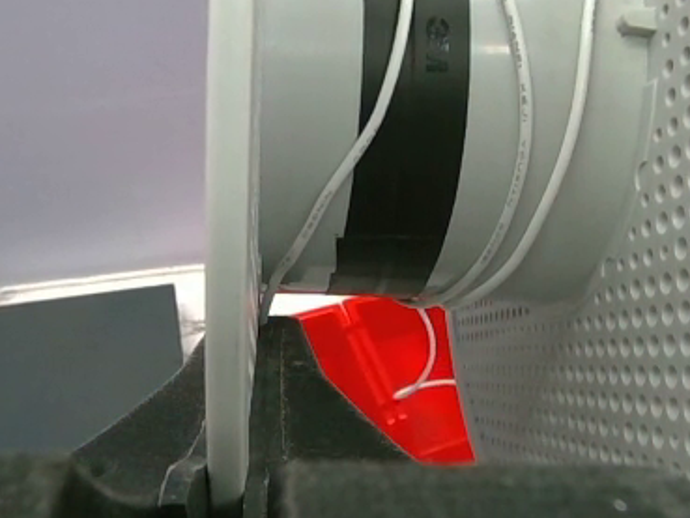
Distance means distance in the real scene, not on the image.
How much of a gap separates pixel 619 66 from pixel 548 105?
1.3 cm

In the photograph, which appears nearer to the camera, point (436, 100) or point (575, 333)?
point (436, 100)

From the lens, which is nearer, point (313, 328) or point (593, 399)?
point (593, 399)

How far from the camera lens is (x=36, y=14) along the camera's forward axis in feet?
1.926

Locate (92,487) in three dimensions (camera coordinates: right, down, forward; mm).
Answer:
(-14, 13, 40)

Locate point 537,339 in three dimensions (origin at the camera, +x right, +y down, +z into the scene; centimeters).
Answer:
(4.0, 1.7, 15.6)

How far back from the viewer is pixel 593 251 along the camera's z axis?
0.129 m

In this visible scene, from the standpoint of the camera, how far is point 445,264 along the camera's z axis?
0.437 feet

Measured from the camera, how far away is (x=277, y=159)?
0.385ft

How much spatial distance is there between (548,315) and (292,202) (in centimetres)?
6.1

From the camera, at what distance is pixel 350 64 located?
0.114 metres

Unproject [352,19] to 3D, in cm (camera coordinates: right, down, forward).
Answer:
(0.1, -3.8, 11.4)

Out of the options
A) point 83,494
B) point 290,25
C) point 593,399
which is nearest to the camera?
point 83,494

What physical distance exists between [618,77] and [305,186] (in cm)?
5.2

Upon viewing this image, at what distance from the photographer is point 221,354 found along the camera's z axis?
71mm

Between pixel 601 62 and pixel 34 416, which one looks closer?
pixel 601 62

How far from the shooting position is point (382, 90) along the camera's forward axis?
4.49 inches

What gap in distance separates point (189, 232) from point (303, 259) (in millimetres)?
710

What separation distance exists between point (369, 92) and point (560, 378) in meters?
0.069

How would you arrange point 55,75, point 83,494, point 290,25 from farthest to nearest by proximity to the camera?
point 55,75, point 290,25, point 83,494

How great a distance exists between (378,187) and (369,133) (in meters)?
0.010

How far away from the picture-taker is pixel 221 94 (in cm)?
6.4

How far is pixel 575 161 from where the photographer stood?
12.0cm
